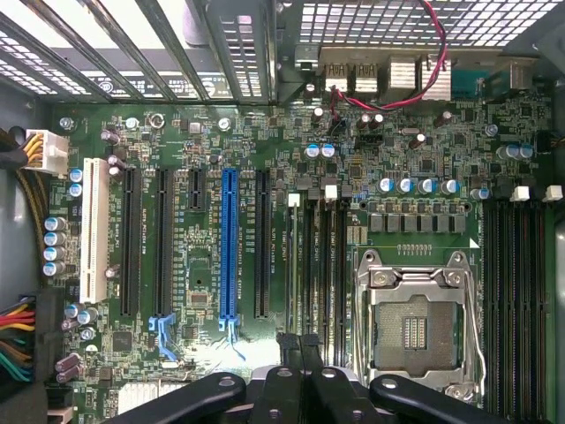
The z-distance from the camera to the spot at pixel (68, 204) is 21.5 cm.
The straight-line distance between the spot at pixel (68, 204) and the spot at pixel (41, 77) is 7.4 cm.
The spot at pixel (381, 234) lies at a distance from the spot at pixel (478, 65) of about 11.4 cm.
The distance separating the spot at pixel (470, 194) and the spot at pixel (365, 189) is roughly 6.7 cm.
